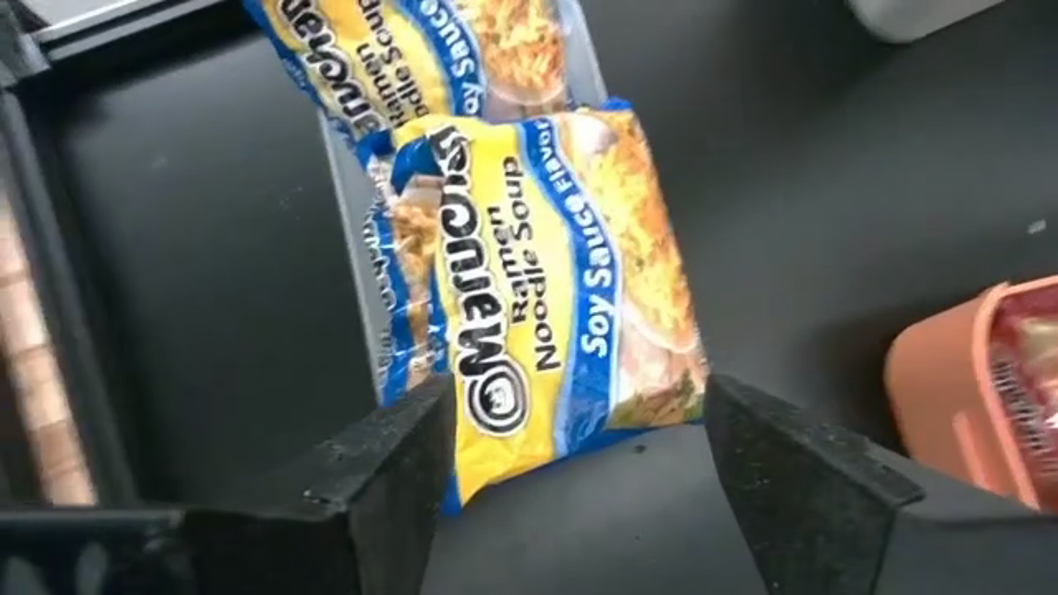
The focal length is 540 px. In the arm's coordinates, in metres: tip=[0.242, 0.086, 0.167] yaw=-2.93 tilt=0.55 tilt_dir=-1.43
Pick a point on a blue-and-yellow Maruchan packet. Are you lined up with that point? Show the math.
Blue-and-yellow Maruchan packet: at (564, 328)
Spot straight below the gripper: (560, 400)
Gap right in the picture ≈ 0.001 m
Gap up in the picture ≈ 0.022 m
Picture right, in the arm's axes = (cos(yaw), sin(yaw)) = (cos(-2.93), sin(-2.93)) = (-0.978, -0.210)
Picture up, in the arm's axes = (-sin(yaw), cos(yaw)) = (0.210, -0.978)
Move = gap right × picture right + gap up × picture up = 0.001 × (-0.978, -0.210) + 0.022 × (0.210, -0.978) = (0.004, -0.022) m
New position = tip + move = (0.242, 0.086) + (0.004, -0.022) = (0.246, 0.064) m
Length of the move = √(0.004² + (-0.022)²) = 0.022 m
Lined up (within 0.02 m)? 0.022 ≥ 0.02, so no
